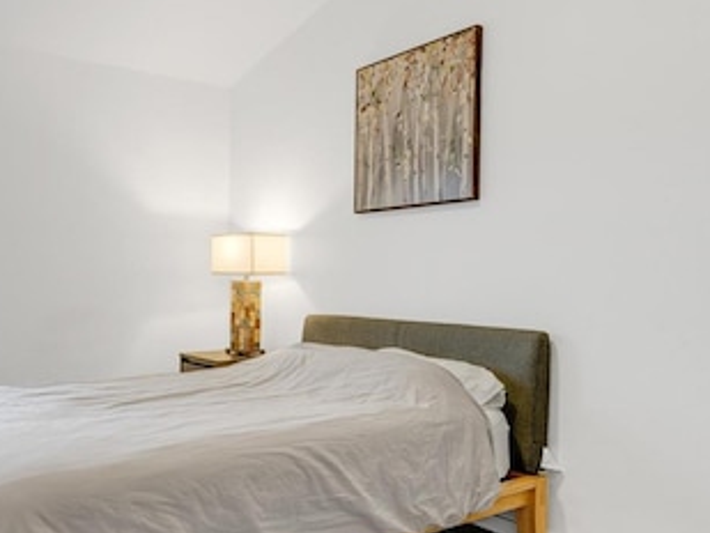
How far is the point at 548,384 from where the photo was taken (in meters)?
2.72

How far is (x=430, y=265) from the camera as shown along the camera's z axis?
3.19 m

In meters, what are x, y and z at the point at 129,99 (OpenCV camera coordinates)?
(-1.39, -1.01, 3.94)

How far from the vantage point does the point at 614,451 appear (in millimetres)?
2555

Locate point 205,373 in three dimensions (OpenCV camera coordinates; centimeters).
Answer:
(-69, 49, 289)

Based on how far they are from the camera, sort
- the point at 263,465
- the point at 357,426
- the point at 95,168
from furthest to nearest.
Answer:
the point at 95,168 > the point at 357,426 > the point at 263,465

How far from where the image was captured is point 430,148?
3.17 metres

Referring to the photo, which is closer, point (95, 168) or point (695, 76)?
point (695, 76)

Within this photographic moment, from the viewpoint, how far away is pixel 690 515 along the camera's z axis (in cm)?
236

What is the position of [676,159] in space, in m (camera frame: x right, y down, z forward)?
(1.04, -0.34, 2.48)

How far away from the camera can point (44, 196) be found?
353 cm

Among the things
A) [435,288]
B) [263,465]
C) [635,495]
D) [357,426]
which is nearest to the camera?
[263,465]

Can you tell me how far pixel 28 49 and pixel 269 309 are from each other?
79.4 inches

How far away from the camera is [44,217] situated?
11.6ft

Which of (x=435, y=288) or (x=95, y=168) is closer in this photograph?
(x=435, y=288)

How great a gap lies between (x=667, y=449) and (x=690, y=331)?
411 mm

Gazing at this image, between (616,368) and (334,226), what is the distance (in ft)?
5.38

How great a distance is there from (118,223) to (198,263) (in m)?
0.60

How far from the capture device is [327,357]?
9.31 feet

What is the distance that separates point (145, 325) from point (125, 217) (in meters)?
0.68

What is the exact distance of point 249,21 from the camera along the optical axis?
3.78 meters

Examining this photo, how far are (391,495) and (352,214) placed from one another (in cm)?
178
